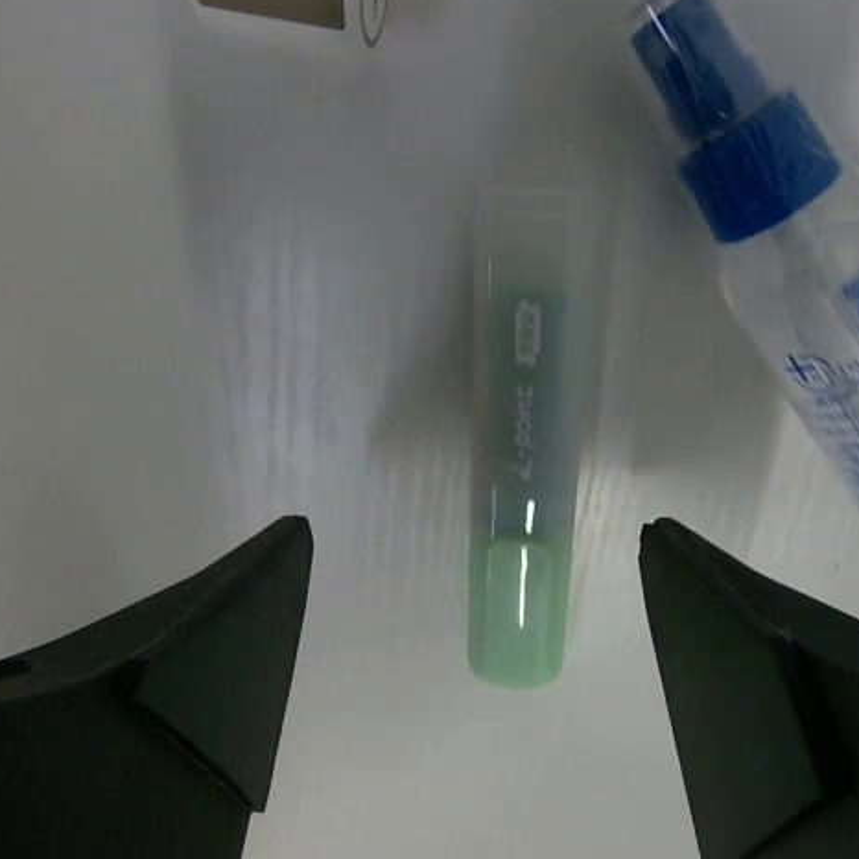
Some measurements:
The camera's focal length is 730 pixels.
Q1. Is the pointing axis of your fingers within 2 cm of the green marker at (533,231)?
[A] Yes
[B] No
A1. B

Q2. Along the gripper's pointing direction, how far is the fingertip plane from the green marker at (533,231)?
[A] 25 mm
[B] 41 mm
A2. B

